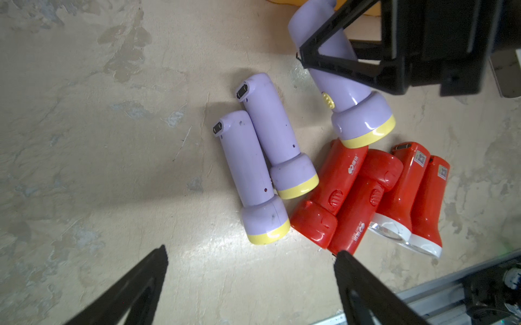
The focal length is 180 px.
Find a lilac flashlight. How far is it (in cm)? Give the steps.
Location: (294, 173)
Edge pixels: (251, 76), (302, 195)
Apparent span = sqrt((302 - 251)^2 + (195 - 76)^2) = 129 px
True span ≈ 11.7 cm
Depth = focal length * true span / apparent span = 180 * 11.7 / 129 = 16.3 cm
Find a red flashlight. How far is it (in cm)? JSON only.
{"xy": [312, 219], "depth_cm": 18.0}
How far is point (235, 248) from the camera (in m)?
0.199
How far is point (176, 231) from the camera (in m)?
0.186
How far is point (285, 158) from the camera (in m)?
0.177
